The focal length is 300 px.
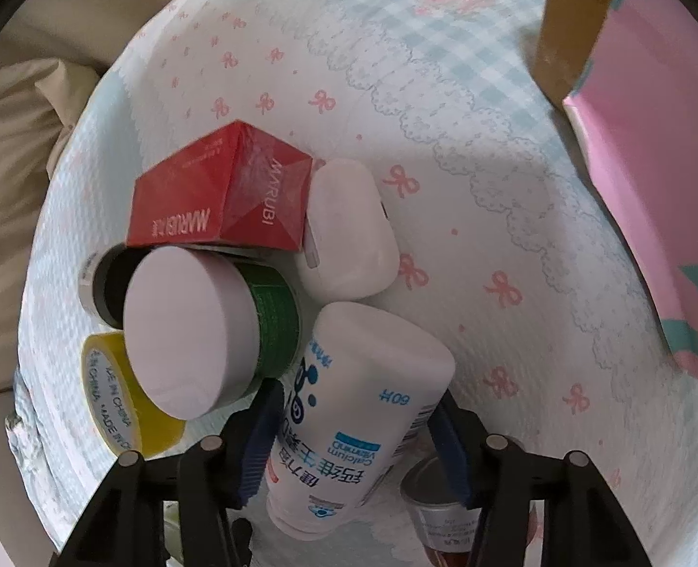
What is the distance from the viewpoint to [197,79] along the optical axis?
6.71 inches

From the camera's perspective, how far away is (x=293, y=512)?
0.092 metres

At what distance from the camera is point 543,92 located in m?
0.102

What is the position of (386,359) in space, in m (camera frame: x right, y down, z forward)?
(0.011, 0.022, 0.082)

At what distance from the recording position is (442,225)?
0.120 m

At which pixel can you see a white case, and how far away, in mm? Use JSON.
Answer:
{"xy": [346, 231], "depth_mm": 121}

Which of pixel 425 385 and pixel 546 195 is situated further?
pixel 546 195

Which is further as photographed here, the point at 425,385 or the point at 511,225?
the point at 511,225

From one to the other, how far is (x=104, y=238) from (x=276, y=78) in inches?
8.30

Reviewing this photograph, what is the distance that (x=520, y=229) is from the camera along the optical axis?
109 mm

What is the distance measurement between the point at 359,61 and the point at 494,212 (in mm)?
111

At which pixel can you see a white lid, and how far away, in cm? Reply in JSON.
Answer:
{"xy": [205, 337], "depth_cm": 9.3}

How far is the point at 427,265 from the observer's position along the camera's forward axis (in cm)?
12.1

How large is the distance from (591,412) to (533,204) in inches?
3.98

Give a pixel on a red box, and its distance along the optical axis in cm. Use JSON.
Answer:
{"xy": [225, 197], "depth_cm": 8.8}

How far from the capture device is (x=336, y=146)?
13.4cm

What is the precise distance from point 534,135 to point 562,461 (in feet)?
0.438

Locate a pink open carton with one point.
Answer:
[660,187]

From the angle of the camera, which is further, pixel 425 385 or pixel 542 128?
pixel 542 128

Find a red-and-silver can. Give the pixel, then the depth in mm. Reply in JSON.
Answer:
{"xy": [442, 511], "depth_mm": 79}

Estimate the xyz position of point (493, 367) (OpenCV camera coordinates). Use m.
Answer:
(0.062, 0.035, 0.112)

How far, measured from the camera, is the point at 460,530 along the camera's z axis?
0.245 feet
